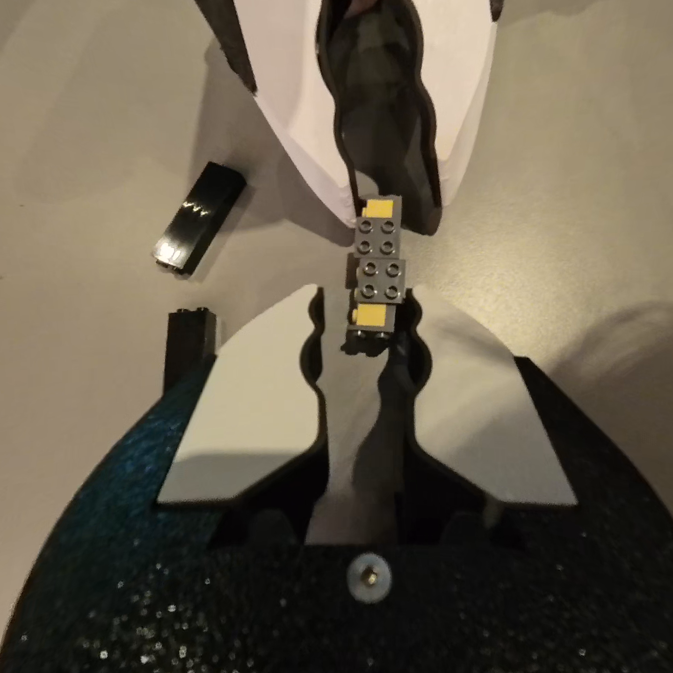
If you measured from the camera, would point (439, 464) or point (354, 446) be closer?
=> point (439, 464)
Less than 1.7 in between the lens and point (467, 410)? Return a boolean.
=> false
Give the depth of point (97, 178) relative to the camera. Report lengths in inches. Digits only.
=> 7.1
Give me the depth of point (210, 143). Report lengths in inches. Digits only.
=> 6.9
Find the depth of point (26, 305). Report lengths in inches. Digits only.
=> 6.8
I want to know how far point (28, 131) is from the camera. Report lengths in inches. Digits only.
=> 7.6
